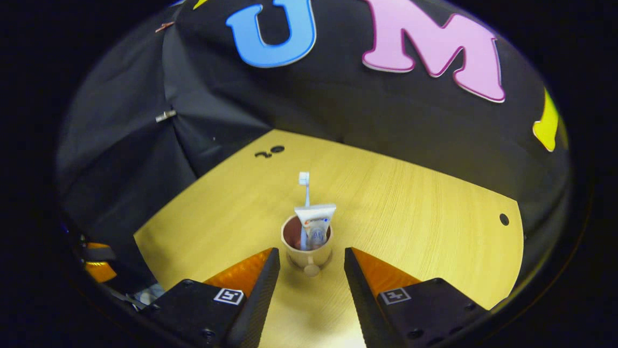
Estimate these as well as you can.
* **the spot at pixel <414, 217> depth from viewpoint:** 36.3cm
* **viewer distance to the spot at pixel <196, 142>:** 73.1cm
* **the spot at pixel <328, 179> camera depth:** 48.8cm
